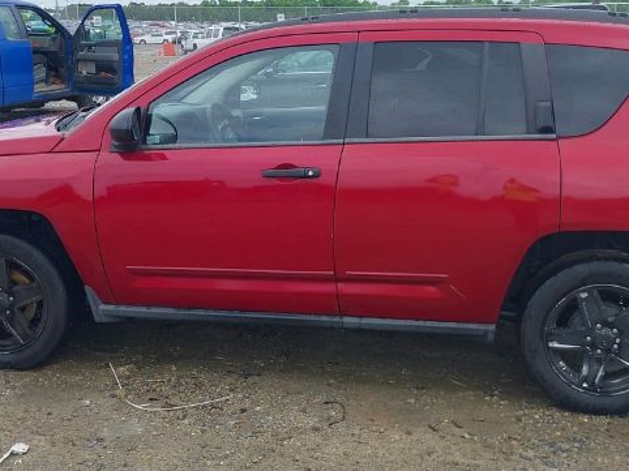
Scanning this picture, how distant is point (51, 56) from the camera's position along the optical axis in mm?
13915

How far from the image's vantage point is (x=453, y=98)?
4.04 m

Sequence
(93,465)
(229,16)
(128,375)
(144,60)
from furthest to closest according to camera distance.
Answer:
(229,16)
(144,60)
(128,375)
(93,465)

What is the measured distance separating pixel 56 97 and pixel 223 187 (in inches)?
407

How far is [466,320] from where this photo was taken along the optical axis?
4.11 metres

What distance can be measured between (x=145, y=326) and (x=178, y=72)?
1.69 metres

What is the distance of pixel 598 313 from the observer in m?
3.98

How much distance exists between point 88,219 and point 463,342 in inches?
85.0

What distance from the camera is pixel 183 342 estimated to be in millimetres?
5047

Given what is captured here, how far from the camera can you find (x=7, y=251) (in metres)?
4.49

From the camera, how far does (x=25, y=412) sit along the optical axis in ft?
13.8

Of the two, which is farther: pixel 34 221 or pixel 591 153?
pixel 34 221

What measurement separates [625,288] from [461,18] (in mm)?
1448

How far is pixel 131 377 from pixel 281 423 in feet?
3.08

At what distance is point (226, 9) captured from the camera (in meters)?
43.5

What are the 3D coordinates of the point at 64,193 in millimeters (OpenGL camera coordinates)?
(-1207, 204, -4319)

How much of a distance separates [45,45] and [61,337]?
409 inches

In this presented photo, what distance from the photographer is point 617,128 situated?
3.85 meters

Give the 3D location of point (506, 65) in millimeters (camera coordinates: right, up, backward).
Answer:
(881, 776, -4011)

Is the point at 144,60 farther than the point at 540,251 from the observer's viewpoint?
Yes

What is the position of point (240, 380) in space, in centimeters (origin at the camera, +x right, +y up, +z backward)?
(-37, -72, -453)

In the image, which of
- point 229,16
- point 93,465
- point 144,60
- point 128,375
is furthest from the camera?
point 229,16

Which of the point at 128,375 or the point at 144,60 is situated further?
the point at 144,60
